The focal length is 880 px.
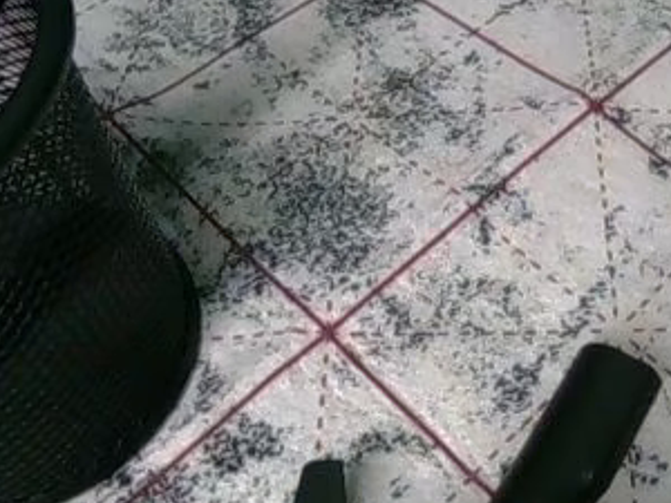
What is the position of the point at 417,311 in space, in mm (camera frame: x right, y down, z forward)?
(20, 15, 217)

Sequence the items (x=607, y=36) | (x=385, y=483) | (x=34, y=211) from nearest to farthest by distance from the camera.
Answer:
1. (x=34, y=211)
2. (x=385, y=483)
3. (x=607, y=36)

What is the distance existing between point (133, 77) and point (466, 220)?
0.374 ft

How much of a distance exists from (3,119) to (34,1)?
29mm

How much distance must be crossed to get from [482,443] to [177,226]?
0.099 meters

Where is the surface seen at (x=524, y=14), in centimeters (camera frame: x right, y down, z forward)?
(5.9, -7.5, 26.9)

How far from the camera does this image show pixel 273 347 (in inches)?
8.58

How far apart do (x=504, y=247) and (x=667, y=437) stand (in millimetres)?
63

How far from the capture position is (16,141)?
5.47 inches

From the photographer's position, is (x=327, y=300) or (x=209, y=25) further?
(x=209, y=25)

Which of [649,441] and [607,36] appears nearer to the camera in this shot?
[649,441]

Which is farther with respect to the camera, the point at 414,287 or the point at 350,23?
the point at 350,23

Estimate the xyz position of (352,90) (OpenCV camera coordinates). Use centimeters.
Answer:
(0.5, -4.8, 26.1)

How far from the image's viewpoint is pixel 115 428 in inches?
7.92

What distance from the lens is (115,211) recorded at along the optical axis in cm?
18.0

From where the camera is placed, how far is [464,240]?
0.743 feet

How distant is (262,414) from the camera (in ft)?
0.686

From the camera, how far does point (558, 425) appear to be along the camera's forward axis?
17.9 cm

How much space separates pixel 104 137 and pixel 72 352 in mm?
42

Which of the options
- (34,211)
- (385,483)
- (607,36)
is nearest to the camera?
(34,211)

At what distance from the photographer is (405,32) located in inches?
10.68

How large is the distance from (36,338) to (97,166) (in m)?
0.033

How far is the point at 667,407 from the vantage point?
0.194 metres
